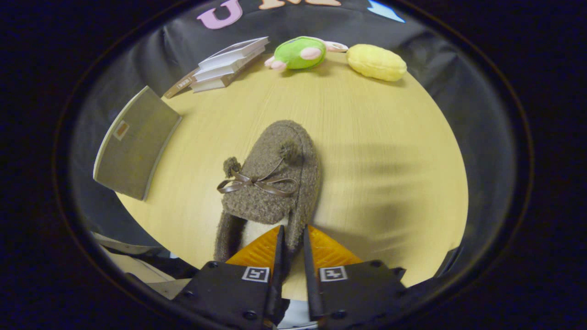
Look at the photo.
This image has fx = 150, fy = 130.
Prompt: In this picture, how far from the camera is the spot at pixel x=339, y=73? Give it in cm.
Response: 30.2

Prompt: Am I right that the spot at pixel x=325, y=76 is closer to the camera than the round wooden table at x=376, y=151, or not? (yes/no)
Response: no

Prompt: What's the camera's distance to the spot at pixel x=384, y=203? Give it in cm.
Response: 19.0

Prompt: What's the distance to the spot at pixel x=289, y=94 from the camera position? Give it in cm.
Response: 29.1

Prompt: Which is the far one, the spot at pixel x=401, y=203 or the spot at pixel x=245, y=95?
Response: spot at pixel x=245, y=95

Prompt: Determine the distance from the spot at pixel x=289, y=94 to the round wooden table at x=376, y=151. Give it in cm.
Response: 22.5

